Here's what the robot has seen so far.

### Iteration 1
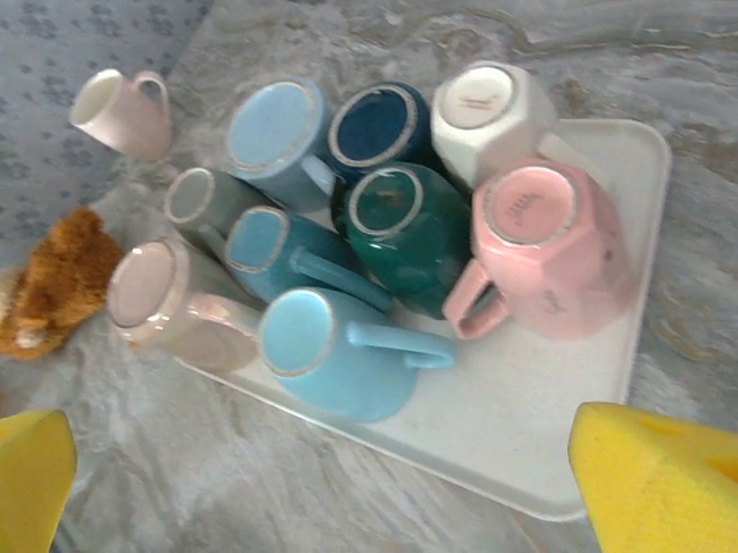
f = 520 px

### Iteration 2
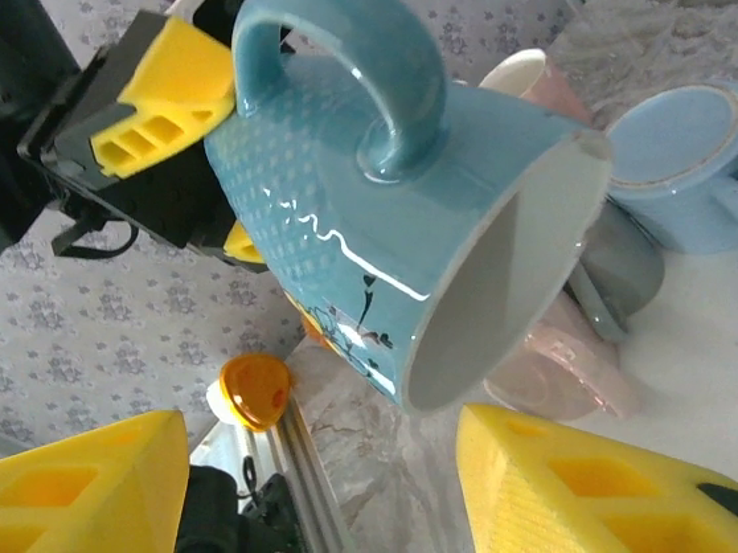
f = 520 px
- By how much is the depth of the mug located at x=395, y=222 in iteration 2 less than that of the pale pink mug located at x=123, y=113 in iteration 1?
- 48.6 cm
